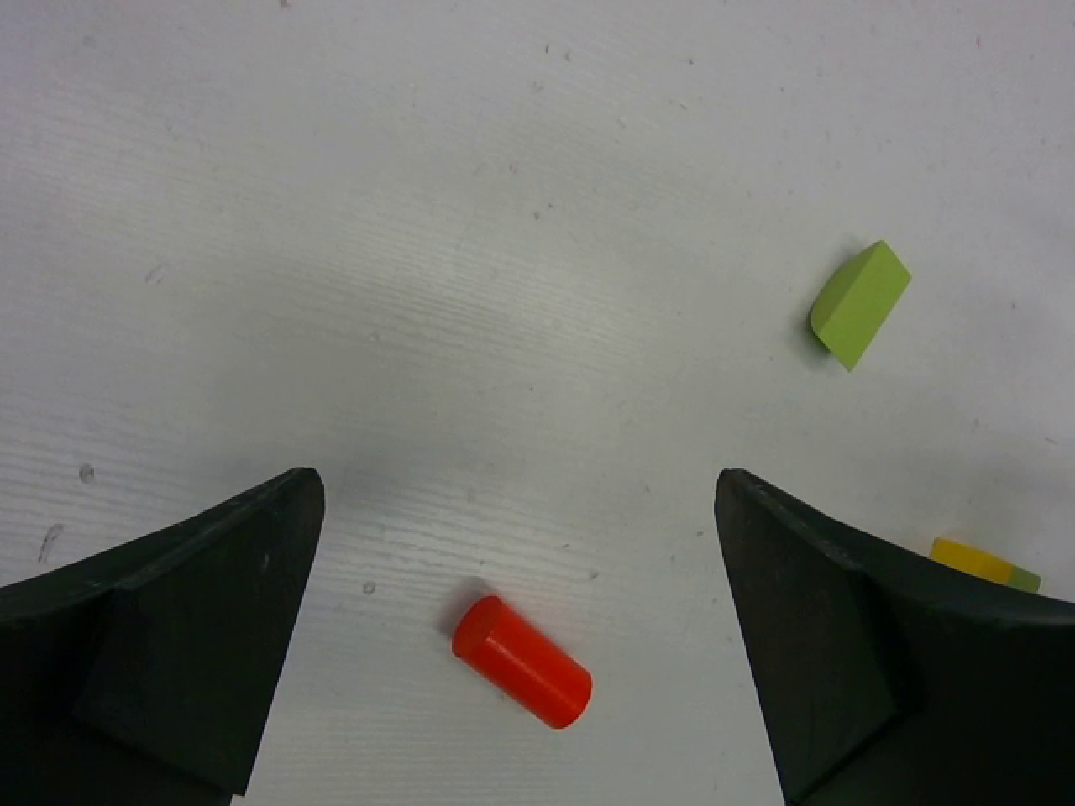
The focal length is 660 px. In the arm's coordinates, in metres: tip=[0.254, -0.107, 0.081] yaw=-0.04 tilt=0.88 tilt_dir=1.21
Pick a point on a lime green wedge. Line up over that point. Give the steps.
Lime green wedge: pixel (860, 303)
Going straight down, the gripper lands at: (435, 473)
Offset right in the picture ~ 0.174 m
Offset up in the picture ~ 0.066 m
Picture right, in the arm's axes = (cos(yaw), sin(yaw)) = (cos(-0.04), sin(-0.04)) = (0.999, -0.040)
Picture up, in the arm's axes = (-sin(yaw), cos(yaw)) = (0.040, 0.999)
Move = offset right * picture right + offset up * picture up = 0.174 * (0.999, -0.040) + 0.066 * (0.040, 0.999) = (0.176, 0.059) m
New position = tip + move = (0.254, -0.107) + (0.176, 0.059) = (0.430, -0.048) m
Distance to move = sqrt(0.176**2 + 0.059**2) = 0.186 m
Lined up to begin with (within 0.02 m)? 0.186 >= 0.02, so no
